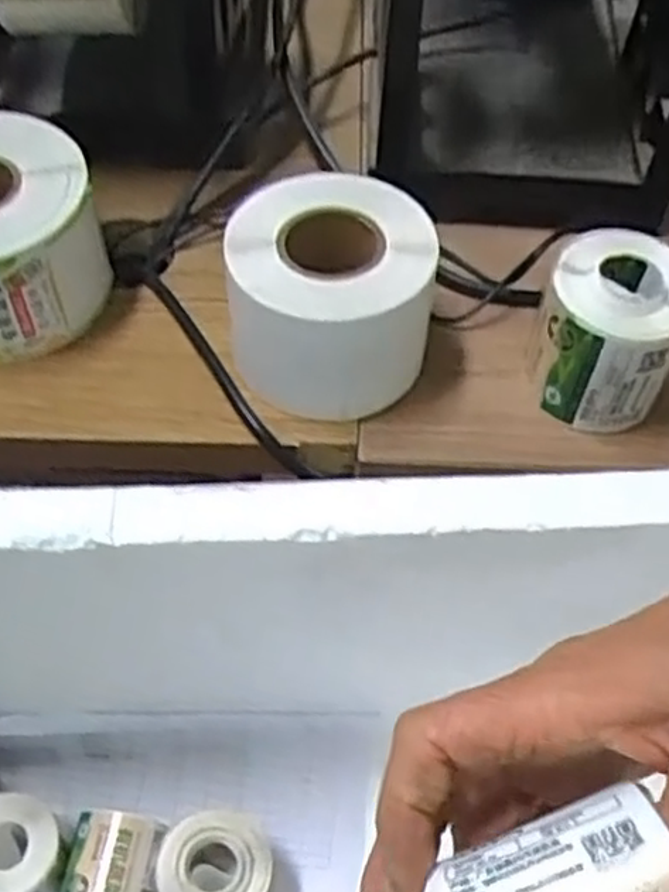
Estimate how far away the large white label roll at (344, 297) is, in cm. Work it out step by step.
Edges: (331, 173), (331, 421)
Actual size: about 10.8 cm
Size in pixels = 421 - 173 = 248 px
Focal length: about 920 px
Distance = focal length * actual size / size in pixels = 920 * 10.8 / 248 = 40.1 cm
